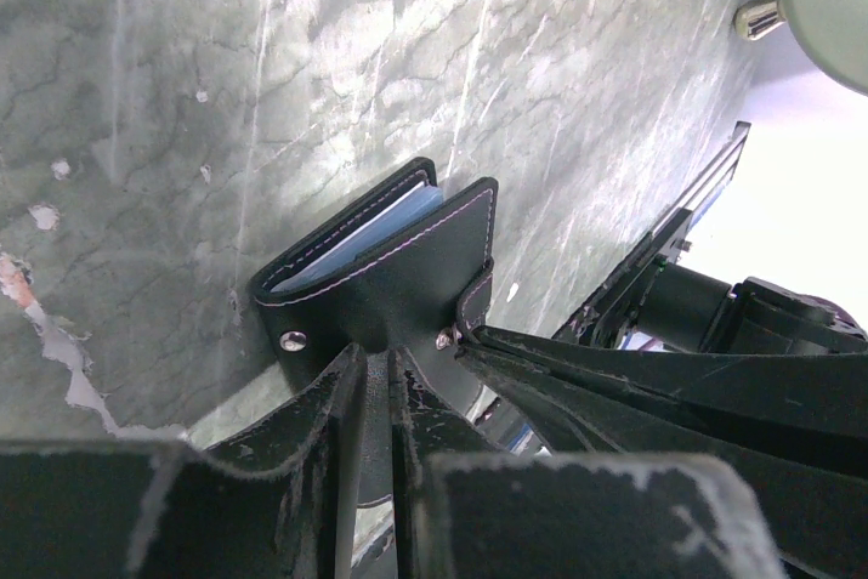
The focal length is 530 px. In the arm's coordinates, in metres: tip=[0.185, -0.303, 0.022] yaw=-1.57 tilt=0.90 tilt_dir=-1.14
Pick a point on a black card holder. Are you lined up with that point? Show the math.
Black card holder: pixel (410, 293)
Where the gripper would land if lowered straight down: (329, 326)
Gap right in the picture ≈ 0.015 m
Gap up in the picture ≈ 0.012 m
Picture right, in the arm's axes = (cos(yaw), sin(yaw)) = (cos(-1.57), sin(-1.57)) = (0.001, -1.000)
Picture up, in the arm's axes = (-sin(yaw), cos(yaw)) = (1.000, 0.001)
Move = gap right × picture right + gap up × picture up = 0.015 × (0.001, -1.000) + 0.012 × (1.000, 0.001) = (0.012, -0.015) m
Goal = tip + move = (0.185, -0.303) + (0.012, -0.015) = (0.197, -0.318) m
Distance to move = √(0.012² + (-0.015)²) = 0.019 m
Lined up (within 0.02 m)? 0.019 < 0.02, so yes
